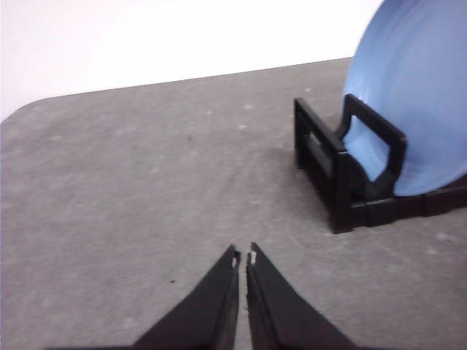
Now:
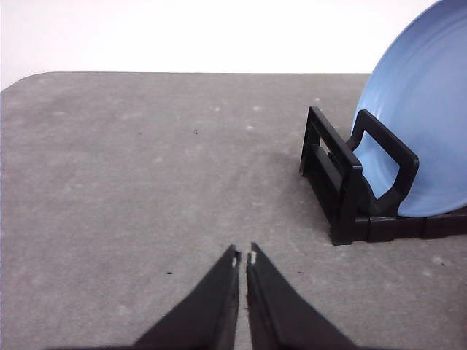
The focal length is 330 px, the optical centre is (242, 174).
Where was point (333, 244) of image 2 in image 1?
[334, 233]
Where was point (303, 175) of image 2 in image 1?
[299, 167]
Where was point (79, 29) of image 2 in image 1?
[67, 52]
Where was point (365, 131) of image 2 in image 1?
[353, 116]
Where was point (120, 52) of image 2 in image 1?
[109, 69]
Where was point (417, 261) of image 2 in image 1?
[419, 240]
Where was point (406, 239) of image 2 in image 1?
[407, 219]
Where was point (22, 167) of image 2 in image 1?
[24, 195]
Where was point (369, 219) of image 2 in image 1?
[365, 203]
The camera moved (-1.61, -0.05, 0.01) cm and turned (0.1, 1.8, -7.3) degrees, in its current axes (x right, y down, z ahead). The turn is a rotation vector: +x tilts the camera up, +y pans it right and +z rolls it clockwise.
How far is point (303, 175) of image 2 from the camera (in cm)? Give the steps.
In image 1: (299, 167)
Lens distortion: small
With the camera's turn undone = (299, 167) rotated by (-0.1, -1.8, 7.3) degrees = (289, 174)
Shift in x = 289 − 303 = -14 px
Pixels from centre = 289 − 242 = 47 px
Depth = (focal length × move right − pixels from centre × move ahead) ÷ shift = (330 × (-1.61) − 47 × 0.01) ÷ (-14) = (-531.3 − 0.47) ÷ (-14) = -531.77 ÷ (-14) = 38.0 cm
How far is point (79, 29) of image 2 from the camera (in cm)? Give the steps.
In image 1: (67, 52)
Lens distortion: small
With the camera's turn undone = (67, 52) rotated by (-0.1, -1.8, 7.3) degrees = (71, 28)
Shift in x = 71 − 79 = -8 px, too small to triangulate
Depth ≈ 63.6 cm
